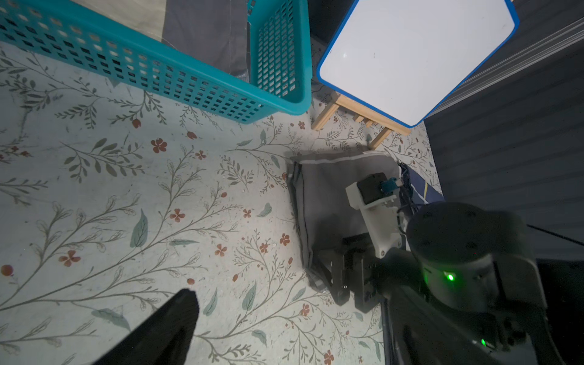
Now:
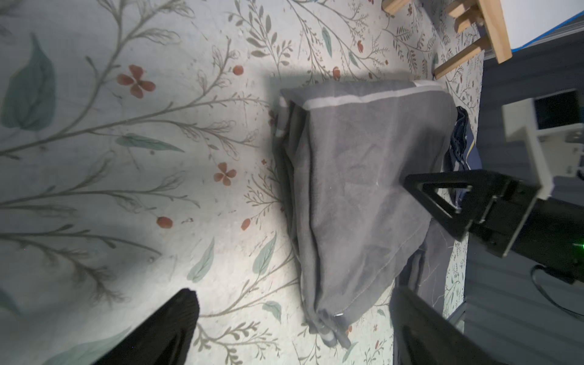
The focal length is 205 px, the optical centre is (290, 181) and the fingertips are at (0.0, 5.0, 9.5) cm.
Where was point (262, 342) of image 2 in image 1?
[254, 361]
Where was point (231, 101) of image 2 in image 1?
[221, 211]
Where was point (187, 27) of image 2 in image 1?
[198, 184]
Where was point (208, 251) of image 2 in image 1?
[214, 296]
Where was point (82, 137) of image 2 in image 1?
[156, 245]
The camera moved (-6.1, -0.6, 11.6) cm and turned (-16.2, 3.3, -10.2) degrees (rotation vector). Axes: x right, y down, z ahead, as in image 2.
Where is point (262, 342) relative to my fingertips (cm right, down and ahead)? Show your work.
Match in image 1: (254, 361)
Lens distortion: small
Corrected for the turn = (254, 361) rotated by (16.2, -3.3, 10.2) degrees = (227, 271)
Parallax in y = 271 − 342 = -71 px
Pixels from centre = 271 − 181 = 90 px
Depth = (focal length × move down − pixels from centre × move ahead) ÷ parallax = (205 × (-0.6) − 90 × 11.6) ÷ (-71) = (-123 − 1044) ÷ (-71) = -1167 ÷ (-71) = 16.4 cm
Right of the camera ≈ -2.3 cm
Down from the camera ≈ 12.1 cm
Offset = (right, down, depth) − fingertips = (-2.3, 12.1, 16.4) − (0.0, 5.0, 9.5) = (-2.3, 7.1, 6.9) cm
If I closed now, would that point be between the fingertips? no
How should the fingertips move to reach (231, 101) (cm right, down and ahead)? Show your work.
Match in image 1: (221, 211)
Lens distortion: small, but non-square pixels can throw off triangulation
Estimated depth ≈ 13.0 cm
Right of the camera ≈ -3.7 cm
Down from the camera ≈ -4.8 cm
Offset = (right, down, depth) − fingertips = (-3.7, -4.8, 13.0) − (0.0, 5.0, 9.5) = (-3.7, -9.8, 3.5) cm
If I closed now, would that point be between the fingertips? no
